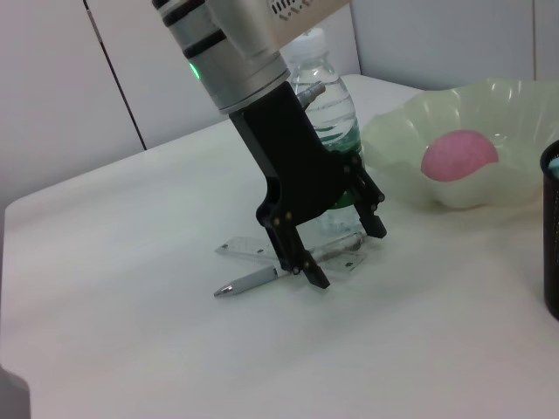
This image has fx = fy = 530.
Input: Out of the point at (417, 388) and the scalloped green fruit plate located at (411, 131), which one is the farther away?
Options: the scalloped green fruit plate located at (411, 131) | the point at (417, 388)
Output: the scalloped green fruit plate located at (411, 131)
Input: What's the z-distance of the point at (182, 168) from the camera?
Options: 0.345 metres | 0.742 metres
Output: 0.742 metres
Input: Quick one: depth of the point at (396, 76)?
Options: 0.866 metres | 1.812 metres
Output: 0.866 metres
